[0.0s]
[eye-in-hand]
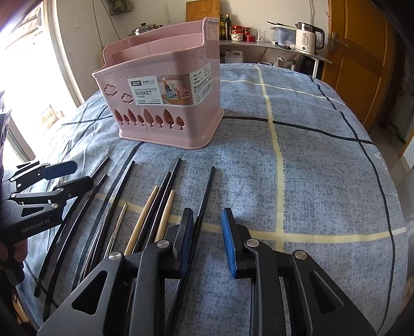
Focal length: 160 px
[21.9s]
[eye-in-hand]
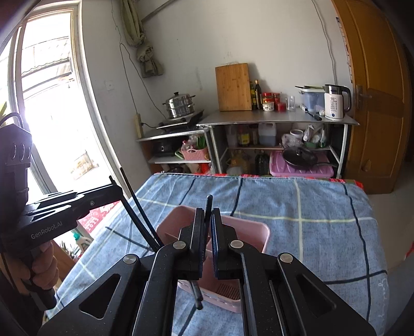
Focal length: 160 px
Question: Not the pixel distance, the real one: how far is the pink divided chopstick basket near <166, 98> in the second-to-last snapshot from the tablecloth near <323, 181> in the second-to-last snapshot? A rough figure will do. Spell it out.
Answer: Eighteen centimetres.

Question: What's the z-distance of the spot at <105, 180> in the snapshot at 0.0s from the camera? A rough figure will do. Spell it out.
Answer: Sixteen centimetres.

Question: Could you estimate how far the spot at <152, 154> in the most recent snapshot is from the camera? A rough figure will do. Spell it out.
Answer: One hundred fifty-eight centimetres.

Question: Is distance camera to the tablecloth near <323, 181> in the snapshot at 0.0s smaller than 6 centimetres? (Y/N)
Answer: N.

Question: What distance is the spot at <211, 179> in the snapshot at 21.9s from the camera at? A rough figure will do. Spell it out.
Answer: Fifty-three centimetres.

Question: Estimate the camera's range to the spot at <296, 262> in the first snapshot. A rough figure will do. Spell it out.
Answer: Six centimetres.

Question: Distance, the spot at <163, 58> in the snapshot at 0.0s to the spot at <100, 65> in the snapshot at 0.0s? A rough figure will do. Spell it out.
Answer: One hundred fifty centimetres.

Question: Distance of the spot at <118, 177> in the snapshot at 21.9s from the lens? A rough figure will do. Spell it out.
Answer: One hundred thirty-four centimetres.

